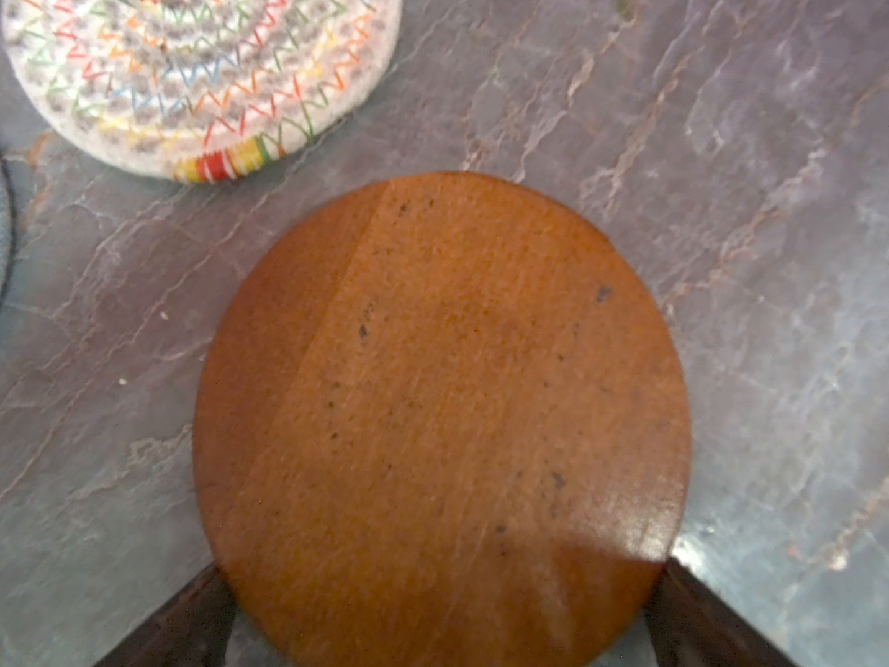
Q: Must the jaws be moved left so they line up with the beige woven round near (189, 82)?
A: yes
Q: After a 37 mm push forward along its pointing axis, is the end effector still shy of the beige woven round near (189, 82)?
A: yes
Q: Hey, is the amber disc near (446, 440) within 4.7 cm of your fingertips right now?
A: yes
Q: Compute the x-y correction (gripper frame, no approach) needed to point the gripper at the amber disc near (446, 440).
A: right by 3 mm, then up by 32 mm
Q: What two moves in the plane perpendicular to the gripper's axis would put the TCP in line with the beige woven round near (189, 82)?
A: left by 63 mm, then up by 96 mm
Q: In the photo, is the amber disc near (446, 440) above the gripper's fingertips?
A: yes
